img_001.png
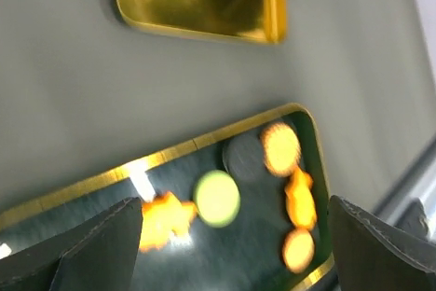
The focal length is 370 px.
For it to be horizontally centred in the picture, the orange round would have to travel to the left.
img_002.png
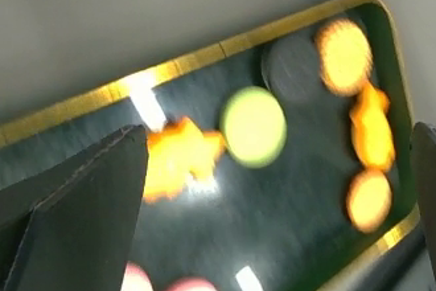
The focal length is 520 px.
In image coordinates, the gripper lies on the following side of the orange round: left.
